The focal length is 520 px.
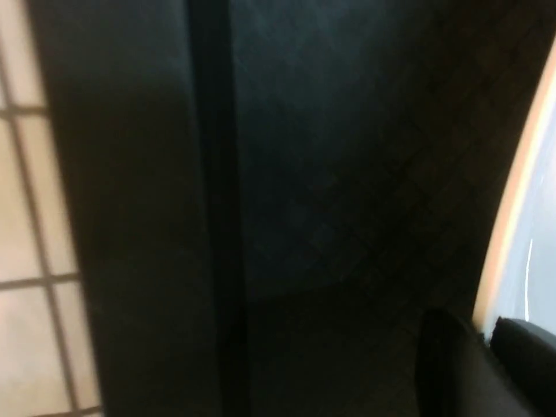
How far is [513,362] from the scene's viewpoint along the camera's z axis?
0.288ft

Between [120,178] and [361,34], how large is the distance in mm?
64

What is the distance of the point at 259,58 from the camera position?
0.11m

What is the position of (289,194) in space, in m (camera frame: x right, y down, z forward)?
(0.003, -0.003, 0.123)

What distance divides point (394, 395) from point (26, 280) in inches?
4.20

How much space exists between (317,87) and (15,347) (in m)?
0.09

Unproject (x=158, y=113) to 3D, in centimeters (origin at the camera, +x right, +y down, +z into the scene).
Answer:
(-1.9, -1.5, 8.4)

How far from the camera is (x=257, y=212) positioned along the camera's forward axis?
0.12 m

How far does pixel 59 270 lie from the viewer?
0.393 ft

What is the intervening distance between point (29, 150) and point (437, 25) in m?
0.09

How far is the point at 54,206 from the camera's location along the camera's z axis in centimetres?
11.5

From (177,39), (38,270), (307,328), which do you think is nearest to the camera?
(177,39)

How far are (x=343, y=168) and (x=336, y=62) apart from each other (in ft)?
0.08

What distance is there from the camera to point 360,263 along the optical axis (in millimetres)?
136

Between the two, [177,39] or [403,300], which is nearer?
[177,39]

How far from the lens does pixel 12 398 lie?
0.13 m

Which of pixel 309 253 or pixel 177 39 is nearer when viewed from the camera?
pixel 177 39

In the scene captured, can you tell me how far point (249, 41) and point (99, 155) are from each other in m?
0.04

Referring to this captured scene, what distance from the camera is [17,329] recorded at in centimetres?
12.2

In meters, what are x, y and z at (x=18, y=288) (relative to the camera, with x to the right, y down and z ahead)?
(-0.059, 0.018, 0.119)

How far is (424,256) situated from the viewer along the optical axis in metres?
0.14

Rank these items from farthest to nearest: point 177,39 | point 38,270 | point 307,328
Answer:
point 307,328 > point 38,270 > point 177,39

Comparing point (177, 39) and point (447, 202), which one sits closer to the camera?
point (177, 39)
